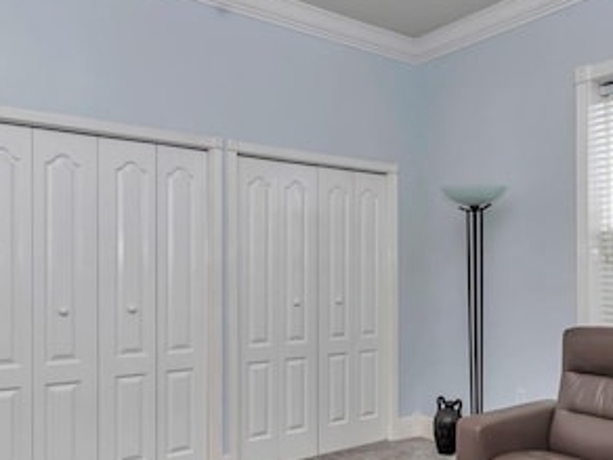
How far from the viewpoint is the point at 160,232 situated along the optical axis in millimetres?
3882

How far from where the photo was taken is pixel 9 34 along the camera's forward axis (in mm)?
3553

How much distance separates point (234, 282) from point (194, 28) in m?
1.53

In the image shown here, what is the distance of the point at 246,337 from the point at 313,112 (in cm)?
158

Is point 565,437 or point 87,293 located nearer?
point 565,437

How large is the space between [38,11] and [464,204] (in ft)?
8.51

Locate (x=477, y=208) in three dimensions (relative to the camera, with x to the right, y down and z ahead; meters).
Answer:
(1.14, -0.14, 4.08)

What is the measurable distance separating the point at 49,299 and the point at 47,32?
4.50ft

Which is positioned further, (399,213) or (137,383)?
(399,213)

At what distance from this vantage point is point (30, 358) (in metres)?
3.52

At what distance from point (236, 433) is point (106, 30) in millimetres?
2424

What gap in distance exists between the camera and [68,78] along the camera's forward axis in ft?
12.1

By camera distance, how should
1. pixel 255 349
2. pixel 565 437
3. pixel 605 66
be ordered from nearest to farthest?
pixel 565 437
pixel 605 66
pixel 255 349

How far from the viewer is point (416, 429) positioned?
4680 mm

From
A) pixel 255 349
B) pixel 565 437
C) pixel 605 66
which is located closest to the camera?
pixel 565 437

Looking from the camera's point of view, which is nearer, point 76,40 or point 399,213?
point 76,40

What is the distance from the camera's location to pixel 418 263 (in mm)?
4770

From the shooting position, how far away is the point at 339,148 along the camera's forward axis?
4.53 m

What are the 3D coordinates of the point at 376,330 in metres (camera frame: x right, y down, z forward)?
(0.53, 0.75, 4.62)

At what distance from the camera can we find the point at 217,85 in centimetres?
410

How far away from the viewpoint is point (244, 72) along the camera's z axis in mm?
4204

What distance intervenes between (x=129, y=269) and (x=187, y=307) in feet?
1.29

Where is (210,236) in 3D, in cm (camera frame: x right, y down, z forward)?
(-54, 5, 398)
